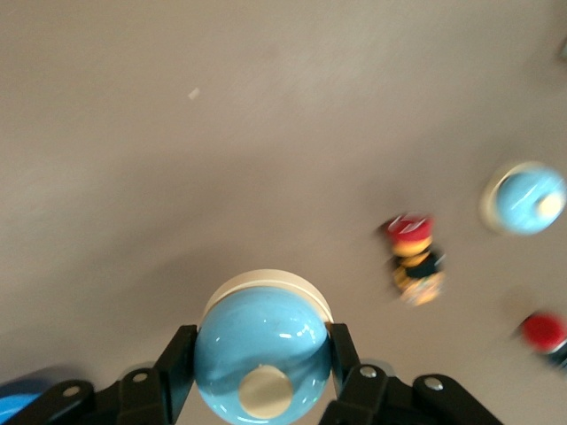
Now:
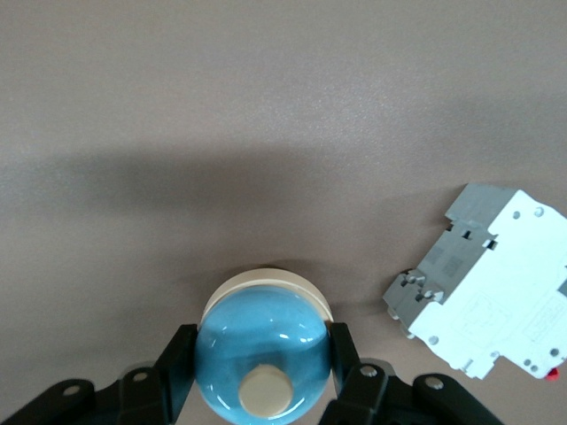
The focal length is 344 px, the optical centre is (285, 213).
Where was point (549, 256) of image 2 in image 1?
out of view
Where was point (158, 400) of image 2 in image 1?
on the gripper
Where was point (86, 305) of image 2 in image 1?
[405, 100]
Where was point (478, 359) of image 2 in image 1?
out of view
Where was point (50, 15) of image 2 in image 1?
out of view
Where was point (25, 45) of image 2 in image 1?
out of view
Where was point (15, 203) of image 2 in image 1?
[362, 47]
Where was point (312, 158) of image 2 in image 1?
out of view
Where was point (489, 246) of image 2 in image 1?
out of view
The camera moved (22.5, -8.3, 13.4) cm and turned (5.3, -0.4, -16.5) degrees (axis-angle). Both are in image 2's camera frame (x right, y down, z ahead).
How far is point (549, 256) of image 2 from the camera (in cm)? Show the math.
Same point in image 1: out of view, so can't triangulate
Estimated depth ~ 13.9 cm
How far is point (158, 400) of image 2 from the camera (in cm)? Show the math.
Same point in image 1: it moves with the camera, so can't triangulate
Estimated depth ~ 9.5 cm
